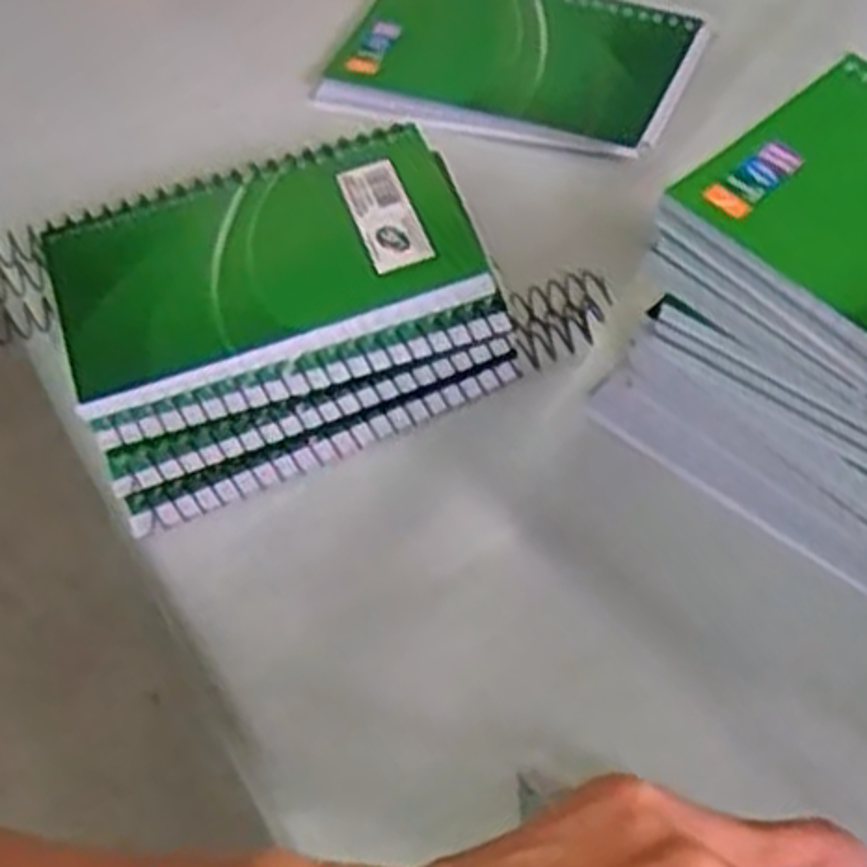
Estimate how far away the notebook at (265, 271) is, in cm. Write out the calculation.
Opposite edges: (60, 326), (461, 199)
Actual size ≈ 13.5 cm
Size in pixels = √((461 - 60)² + (326 - 199)²) = 421 px
Focal length ≈ 1350 px
Depth = focal length · actual size / size in pixels = 1350 · 13.5 / 421 = 43.3 cm
